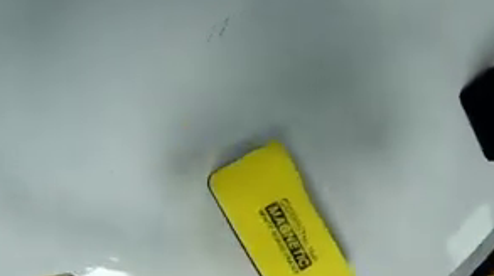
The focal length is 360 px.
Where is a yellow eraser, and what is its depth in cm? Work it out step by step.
Position in the image: (262, 197)
Endpoints: (248, 253), (317, 214)
Span in pixels = sqrt((317 - 248)**2 + (253 - 214)**2) = 79 px
True span ~ 4.7 cm
Distance from the camera = focal length * true span / span in pixels = 360 * 4.7 / 79 = 21.4 cm
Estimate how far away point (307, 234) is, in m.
0.20
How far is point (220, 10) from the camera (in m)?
0.24
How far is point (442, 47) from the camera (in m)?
0.29
